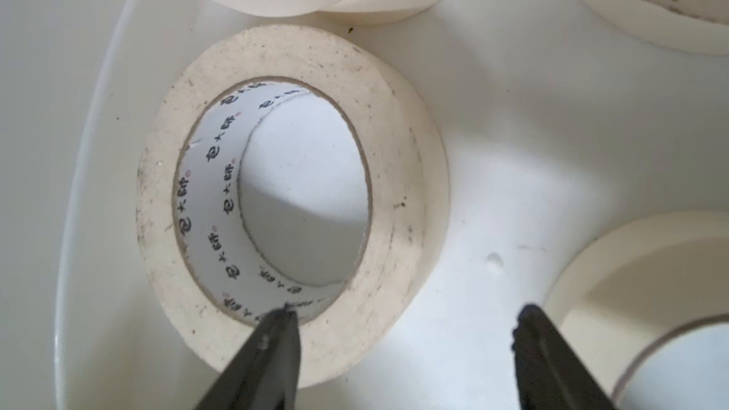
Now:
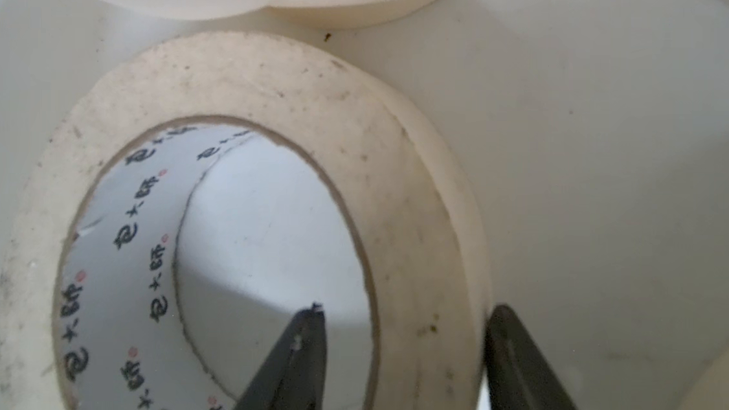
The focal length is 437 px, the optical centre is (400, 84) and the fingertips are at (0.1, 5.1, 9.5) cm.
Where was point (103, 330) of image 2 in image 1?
[198, 210]
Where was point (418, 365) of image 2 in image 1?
[393, 224]
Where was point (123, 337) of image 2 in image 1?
[209, 218]
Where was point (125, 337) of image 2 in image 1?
[210, 218]
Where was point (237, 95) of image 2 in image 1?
[293, 65]
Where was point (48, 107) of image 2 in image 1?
[162, 66]
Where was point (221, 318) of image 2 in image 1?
[267, 217]
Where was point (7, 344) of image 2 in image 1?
[142, 212]
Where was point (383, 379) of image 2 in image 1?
[373, 232]
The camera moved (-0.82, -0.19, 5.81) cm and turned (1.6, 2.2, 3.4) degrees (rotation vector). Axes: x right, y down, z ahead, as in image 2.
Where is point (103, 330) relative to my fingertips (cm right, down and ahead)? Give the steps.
In image 1: (198, 210)
Lens distortion: small
Without the rotation = (198, 210) rotated by (-1.6, -2.2, -3.4) degrees = (184, 238)
Shift in y = 238 - 330 = -92 px
Pixels from centre = 238 - 84 = 154 px
Depth = (focal length * move down - pixels from centre * move ahead) / shift = (437 * (-0.19) - 154 * 5.81) / (-92) = (-83.03 - 894.74) / (-92) = -977.77 / (-92) = 10.6 cm
Right of the camera: about -7.2 cm
Down from the camera: about 5.6 cm
Offset = (right, down, depth) - fingertips = (-7.2, 5.6, 10.6) - (0.1, 5.1, 9.5) = (-7.3, 0.5, 1.1) cm
Would the fingertips close on that exact spot? no
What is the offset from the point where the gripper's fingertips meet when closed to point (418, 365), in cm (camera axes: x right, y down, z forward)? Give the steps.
In image 1: (393, 224)
Lens distortion: small
Without the rotation = (393, 224) rotated by (-1.6, -2.2, -3.4) degrees = (385, 238)
Shift in y = 238 - 365 = -127 px
Pixels from centre = 238 - 84 = 154 px
Depth = (focal length * move down - pixels from centre * move ahead) / shift = (437 * (-0.19) - 154 * 5.81) / (-127) = (-83.03 - 894.74) / (-127) = -977.77 / (-127) = 7.7 cm
Right of the camera: about 0.3 cm
Down from the camera: about 4.6 cm
Offset = (right, down, depth) - fingertips = (0.3, 4.6, 7.7) - (0.1, 5.1, 9.5) = (0.2, -0.5, -1.8) cm
Would the fingertips close on that exact spot? maybe
